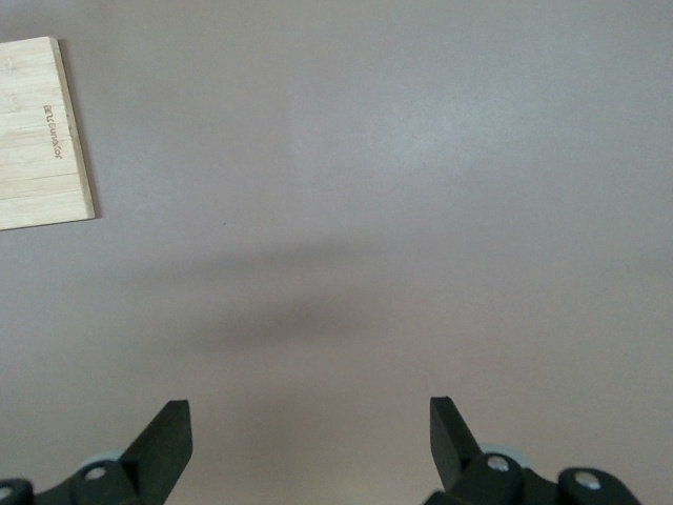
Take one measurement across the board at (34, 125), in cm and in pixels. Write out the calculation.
Actual size ≈ 23.6 cm
Edges: (24, 40), (47, 223)
Apparent size = √((47 − 24)² + (223 − 40)²) = 184 px
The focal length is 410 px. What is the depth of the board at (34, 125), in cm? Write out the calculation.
Depth = focal length × actual size ÷ apparent size = 410 × 23.6 ÷ 184 = 52.6 cm
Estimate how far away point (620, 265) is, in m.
0.529
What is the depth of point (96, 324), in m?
0.604
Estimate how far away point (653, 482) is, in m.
0.578
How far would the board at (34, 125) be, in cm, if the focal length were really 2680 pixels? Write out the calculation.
Depth = focal length × actual size ÷ apparent size = 2680 × 23.6 ÷ 184 = 343.7 cm
